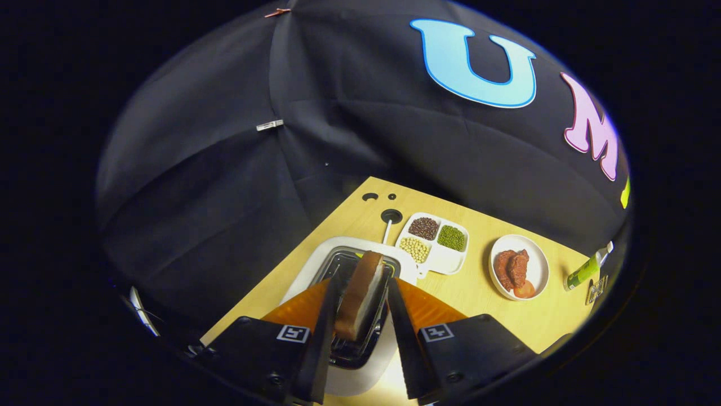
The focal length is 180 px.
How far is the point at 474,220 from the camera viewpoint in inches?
18.24

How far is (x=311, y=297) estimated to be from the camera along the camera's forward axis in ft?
0.36

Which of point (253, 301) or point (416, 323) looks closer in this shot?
point (416, 323)

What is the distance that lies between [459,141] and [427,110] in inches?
5.07

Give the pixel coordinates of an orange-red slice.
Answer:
(525, 290)

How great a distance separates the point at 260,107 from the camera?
47.6 centimetres

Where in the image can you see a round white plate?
(539,265)

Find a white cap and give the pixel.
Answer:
(610,246)

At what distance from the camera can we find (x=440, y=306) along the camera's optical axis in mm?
94

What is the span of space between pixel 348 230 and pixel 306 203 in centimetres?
43.1

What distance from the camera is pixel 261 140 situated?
55.3 centimetres

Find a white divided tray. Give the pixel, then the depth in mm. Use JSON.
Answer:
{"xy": [442, 259], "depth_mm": 360}

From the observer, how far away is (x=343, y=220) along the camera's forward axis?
488mm

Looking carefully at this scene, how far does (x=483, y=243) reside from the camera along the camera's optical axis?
0.40 meters

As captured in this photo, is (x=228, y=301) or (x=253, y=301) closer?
(x=253, y=301)

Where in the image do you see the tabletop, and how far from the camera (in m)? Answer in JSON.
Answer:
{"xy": [473, 293], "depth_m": 0.300}

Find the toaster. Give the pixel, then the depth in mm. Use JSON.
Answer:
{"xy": [338, 268], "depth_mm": 194}

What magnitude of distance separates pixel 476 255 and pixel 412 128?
0.42 m

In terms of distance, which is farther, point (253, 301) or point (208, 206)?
point (208, 206)

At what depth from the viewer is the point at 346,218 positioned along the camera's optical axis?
496 millimetres

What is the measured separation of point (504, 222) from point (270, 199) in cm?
82.5

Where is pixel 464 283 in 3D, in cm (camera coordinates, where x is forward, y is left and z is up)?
(32.2, -21.0, -17.7)

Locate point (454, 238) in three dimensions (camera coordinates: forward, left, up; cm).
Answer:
(40.4, -21.4, -7.8)
